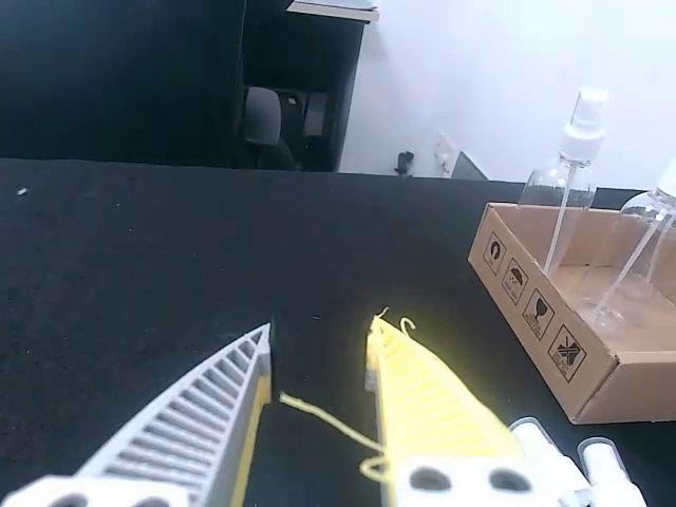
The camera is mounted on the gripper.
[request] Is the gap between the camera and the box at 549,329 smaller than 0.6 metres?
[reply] Yes
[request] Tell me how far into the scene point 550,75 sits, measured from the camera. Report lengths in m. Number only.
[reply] 0.917
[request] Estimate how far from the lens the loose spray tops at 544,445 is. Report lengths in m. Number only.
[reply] 0.232
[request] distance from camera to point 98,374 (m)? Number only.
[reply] 0.241
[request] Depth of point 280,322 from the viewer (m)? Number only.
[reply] 0.284
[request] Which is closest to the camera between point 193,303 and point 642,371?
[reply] point 642,371
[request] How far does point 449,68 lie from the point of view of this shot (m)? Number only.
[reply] 1.266
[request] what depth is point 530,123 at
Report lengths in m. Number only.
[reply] 0.978
